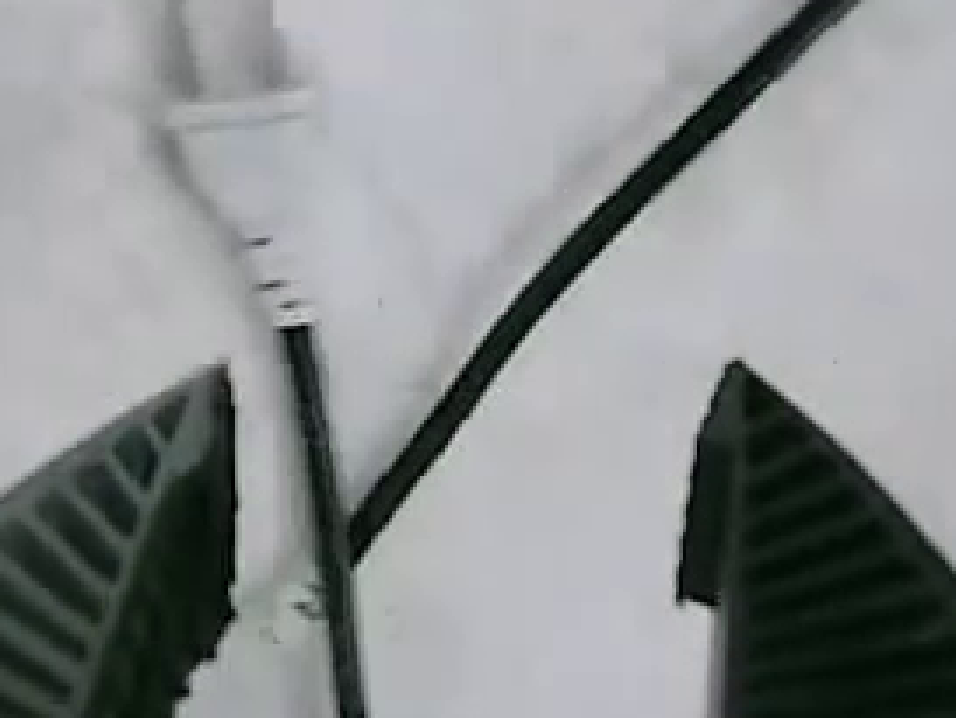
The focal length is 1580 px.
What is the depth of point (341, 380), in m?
0.25
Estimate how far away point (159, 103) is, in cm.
24.5
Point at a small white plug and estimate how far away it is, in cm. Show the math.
Pixel: (239, 113)
Edges: (176, 152), (295, 152)
Size in pixels = 295 - 176 = 119 px
Real size ≈ 1.9 cm
Distance from the camera = focal length · real size / size in pixels = 1580 · 1.9 / 119 = 25.2 cm
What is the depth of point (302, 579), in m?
0.26
